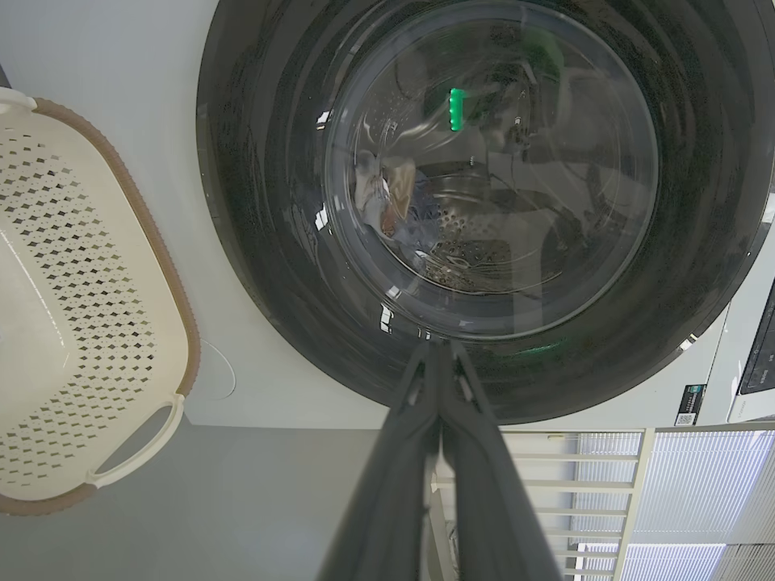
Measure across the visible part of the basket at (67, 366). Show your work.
Physical span ≈ 31.2 cm
Edge pixels: (67, 109), (67, 507)
Apparent span = 507 - 109 = 398 px
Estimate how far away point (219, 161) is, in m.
0.32
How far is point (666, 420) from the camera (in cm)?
43.6
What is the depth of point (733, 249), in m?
0.31
